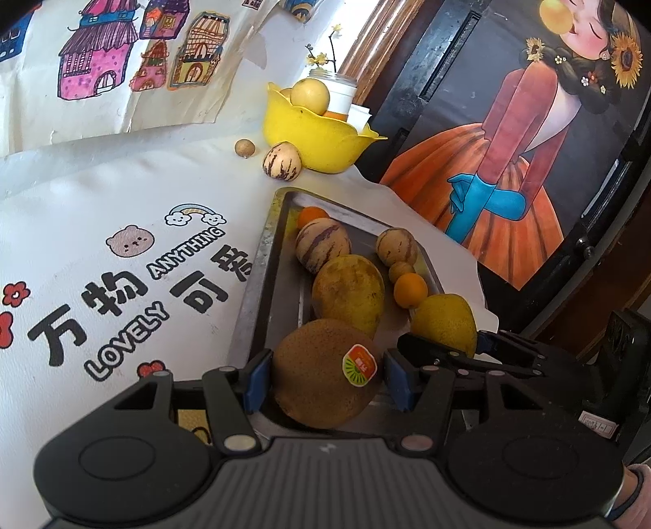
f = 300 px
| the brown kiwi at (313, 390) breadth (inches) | 2.1 |
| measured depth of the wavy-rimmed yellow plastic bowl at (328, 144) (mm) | 414 |
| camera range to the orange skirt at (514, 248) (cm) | 81.6 |
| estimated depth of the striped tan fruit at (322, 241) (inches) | 9.7 |
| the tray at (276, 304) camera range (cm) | 21.7 |
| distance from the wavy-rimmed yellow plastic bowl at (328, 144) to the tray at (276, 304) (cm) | 29.7 |
